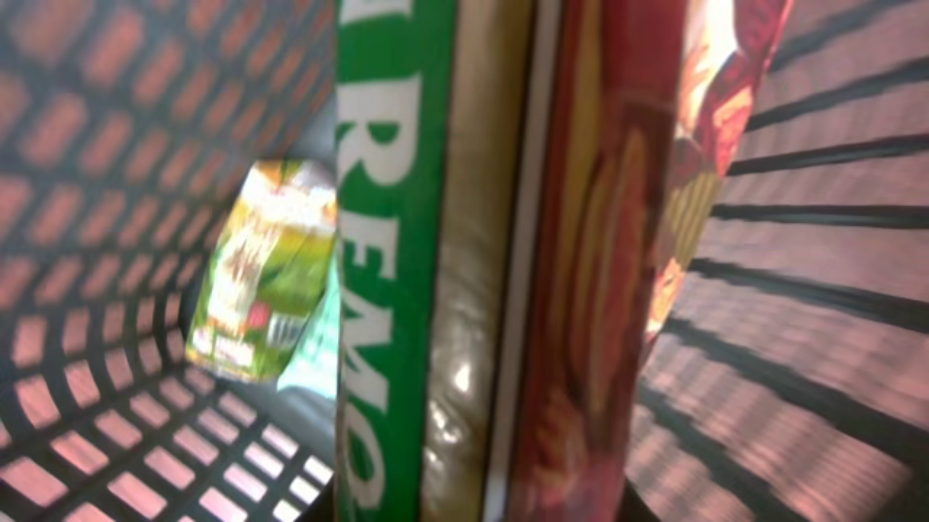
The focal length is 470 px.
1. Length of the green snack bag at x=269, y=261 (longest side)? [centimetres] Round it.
Somewhere around 14 cm.
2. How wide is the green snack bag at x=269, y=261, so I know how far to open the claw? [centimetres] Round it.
7 cm wide.
